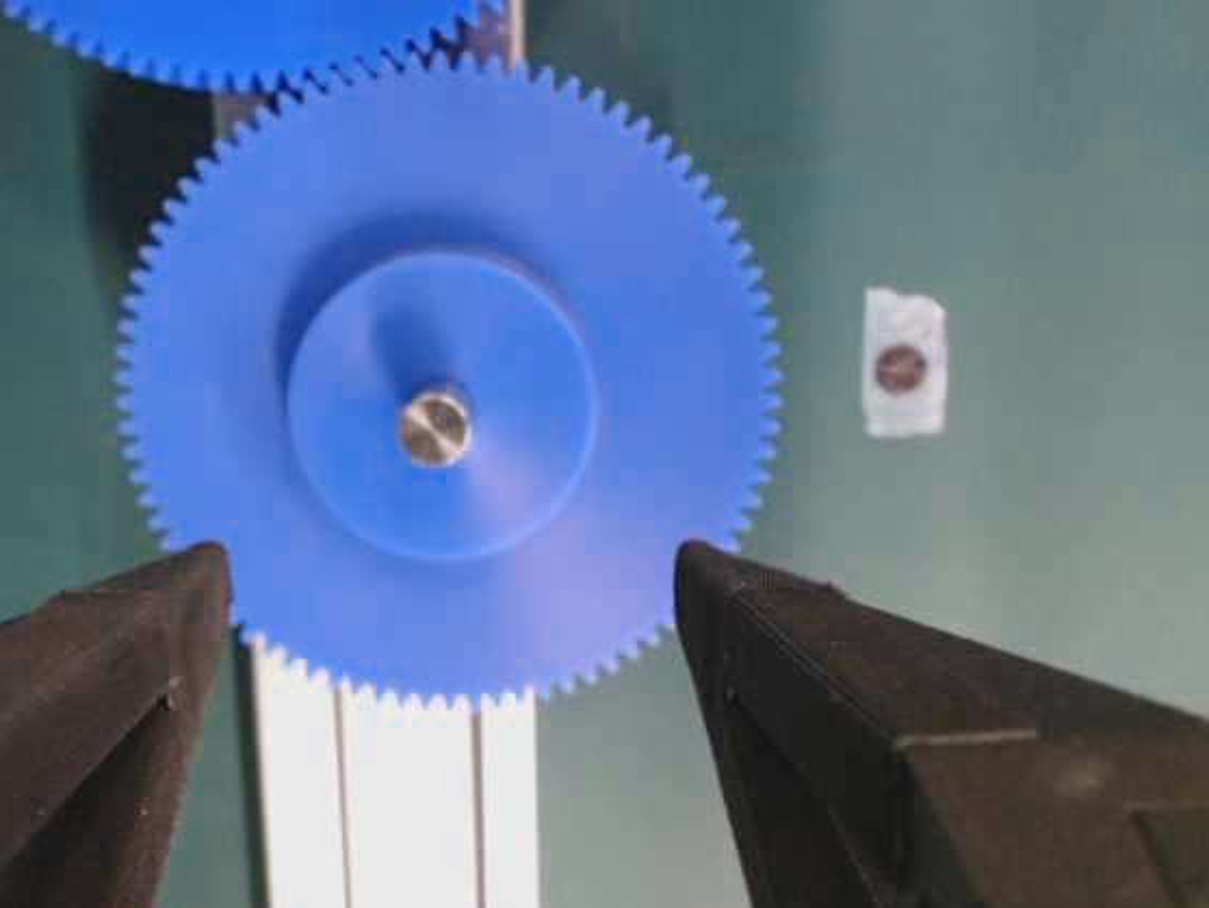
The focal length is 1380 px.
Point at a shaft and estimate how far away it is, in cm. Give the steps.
Pixel: (436, 425)
Opposite edges: (425, 390), (444, 464)
Span in the image = sqrt((444 - 425)^2 + (464 - 390)^2) = 76 px
True span ≈ 1.3 cm
Distance = focal length * true span / span in the image = 1380 * 1.3 / 76 = 23.6 cm
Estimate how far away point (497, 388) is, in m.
0.242
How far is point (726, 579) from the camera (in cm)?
14.1
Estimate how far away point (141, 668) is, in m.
0.134
